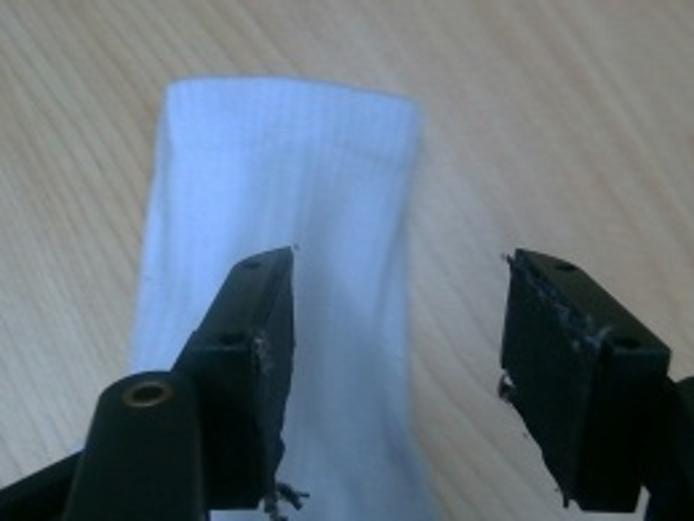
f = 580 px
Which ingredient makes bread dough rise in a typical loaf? Yeast.
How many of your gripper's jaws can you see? Two.
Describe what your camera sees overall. A pale, ribbed piece of fabric that looks like a white sock lies flat on a light wood-grain surface. Two dark gripper jaws reach in from the lower left and lower right, and the picture is a little blurry.
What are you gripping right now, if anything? Nothing, the jaws are open.
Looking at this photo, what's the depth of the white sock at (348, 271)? It's about 16.0 centimetres away.
